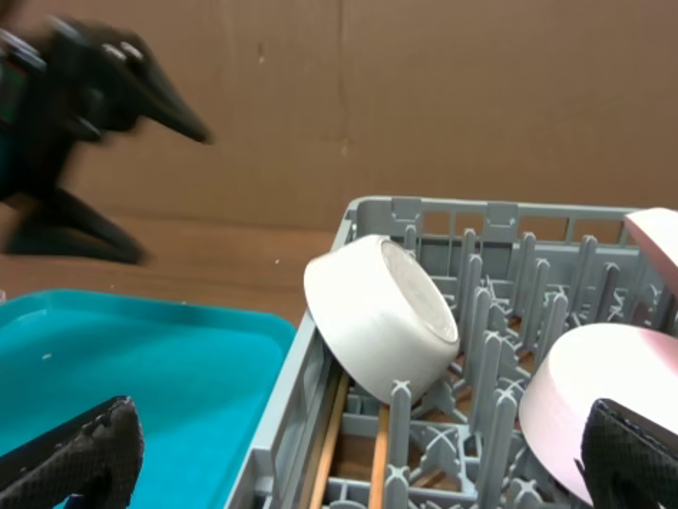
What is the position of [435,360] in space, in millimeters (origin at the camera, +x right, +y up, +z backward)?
(58, -64, -278)

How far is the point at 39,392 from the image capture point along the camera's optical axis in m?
0.373

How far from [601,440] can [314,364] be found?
0.199 m

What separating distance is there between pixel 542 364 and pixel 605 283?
20.2 cm

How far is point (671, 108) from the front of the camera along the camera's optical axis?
0.498 metres

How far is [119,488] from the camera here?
9.0cm

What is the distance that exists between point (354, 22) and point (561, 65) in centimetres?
23.8

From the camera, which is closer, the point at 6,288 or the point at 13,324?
the point at 13,324

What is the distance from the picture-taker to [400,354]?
0.267 metres

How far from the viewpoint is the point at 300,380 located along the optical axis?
0.795ft

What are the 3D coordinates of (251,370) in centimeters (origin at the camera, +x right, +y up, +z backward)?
(-7.2, -9.6, -38.9)

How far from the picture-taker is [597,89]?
50.6 cm

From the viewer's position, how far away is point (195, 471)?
0.996 ft

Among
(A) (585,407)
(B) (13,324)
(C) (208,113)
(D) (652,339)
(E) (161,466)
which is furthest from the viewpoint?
(C) (208,113)

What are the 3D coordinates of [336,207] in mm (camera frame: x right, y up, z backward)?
(-3, 65, -638)

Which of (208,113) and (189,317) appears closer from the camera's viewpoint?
(189,317)

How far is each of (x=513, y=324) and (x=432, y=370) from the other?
19.2 centimetres

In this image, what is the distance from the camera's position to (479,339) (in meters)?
0.351

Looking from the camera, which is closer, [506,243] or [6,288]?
[506,243]

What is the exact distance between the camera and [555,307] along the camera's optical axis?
310 mm

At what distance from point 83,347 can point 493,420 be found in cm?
35.9

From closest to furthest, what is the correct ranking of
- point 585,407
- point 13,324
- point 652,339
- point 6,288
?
1. point 585,407
2. point 652,339
3. point 13,324
4. point 6,288

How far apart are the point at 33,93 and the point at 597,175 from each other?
1.826 feet
